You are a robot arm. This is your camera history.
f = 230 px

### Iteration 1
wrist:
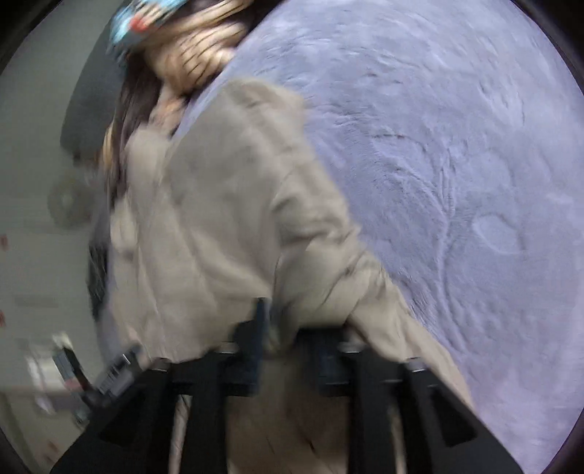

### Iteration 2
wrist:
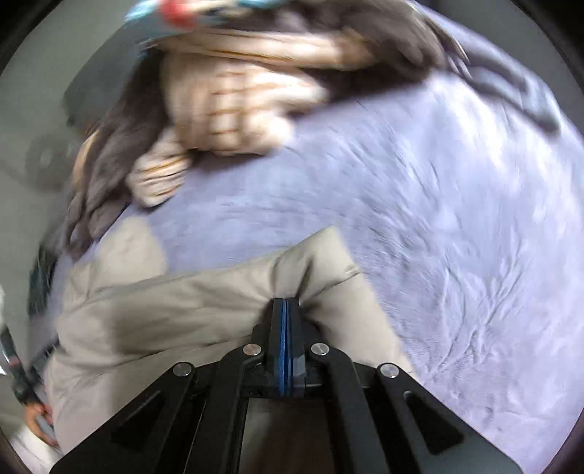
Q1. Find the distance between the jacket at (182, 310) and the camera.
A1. 4.8 inches

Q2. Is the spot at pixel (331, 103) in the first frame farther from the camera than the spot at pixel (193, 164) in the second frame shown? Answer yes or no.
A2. no

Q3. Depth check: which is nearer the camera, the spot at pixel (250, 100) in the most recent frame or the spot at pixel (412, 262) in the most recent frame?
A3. the spot at pixel (412, 262) in the most recent frame

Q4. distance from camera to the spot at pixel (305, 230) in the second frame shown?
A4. 6.0 inches

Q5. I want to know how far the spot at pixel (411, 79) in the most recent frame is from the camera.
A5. 6.1 inches

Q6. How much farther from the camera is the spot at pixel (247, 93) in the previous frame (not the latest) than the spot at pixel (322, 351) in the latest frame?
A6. 1.9 inches

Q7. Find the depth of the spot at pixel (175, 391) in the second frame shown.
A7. 2.2 inches

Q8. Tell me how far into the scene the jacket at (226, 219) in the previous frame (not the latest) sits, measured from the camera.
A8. 5.4 inches

